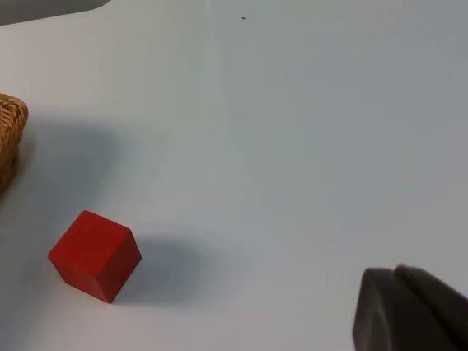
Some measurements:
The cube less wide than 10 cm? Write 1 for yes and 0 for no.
1
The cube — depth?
39 cm
